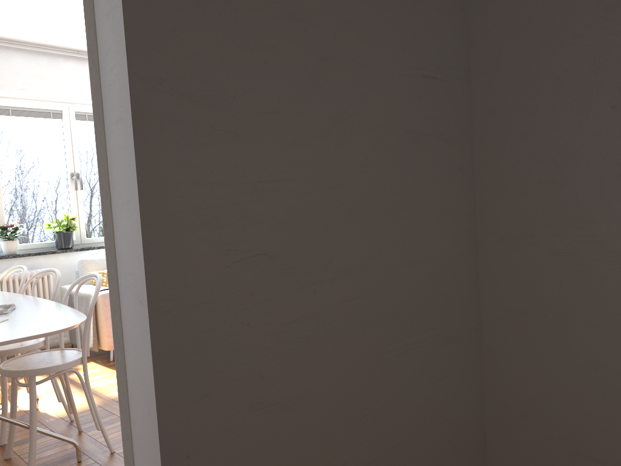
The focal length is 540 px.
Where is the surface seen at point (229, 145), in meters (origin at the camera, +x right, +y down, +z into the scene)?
(-0.15, -0.18, 1.01)

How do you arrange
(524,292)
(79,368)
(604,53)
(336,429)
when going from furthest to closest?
(79,368)
(524,292)
(604,53)
(336,429)

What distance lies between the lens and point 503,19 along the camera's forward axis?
1547 mm

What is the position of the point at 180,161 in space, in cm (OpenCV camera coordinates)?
(-23, -14, 94)

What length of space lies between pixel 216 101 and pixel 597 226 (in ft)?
3.43

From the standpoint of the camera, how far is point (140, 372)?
3.07 ft

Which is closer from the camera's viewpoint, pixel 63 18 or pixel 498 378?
pixel 498 378

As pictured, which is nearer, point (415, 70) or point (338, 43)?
point (338, 43)

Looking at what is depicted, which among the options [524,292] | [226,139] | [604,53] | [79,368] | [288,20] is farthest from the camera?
[79,368]

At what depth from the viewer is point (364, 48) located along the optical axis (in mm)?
1282

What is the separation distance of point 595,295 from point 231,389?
39.9 inches

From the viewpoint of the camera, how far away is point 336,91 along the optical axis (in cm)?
122

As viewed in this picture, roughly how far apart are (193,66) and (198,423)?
64 centimetres

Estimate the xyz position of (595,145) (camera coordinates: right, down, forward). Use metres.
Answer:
(0.74, -0.25, 1.40)

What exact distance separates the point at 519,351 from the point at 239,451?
0.96 m

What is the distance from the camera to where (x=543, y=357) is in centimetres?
155

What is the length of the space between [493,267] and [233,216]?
95 cm

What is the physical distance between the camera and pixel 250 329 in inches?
41.1

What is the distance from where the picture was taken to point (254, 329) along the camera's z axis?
3.45 ft

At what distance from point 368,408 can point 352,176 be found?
555 mm

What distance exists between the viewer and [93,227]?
5.82 metres

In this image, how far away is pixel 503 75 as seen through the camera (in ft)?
5.12
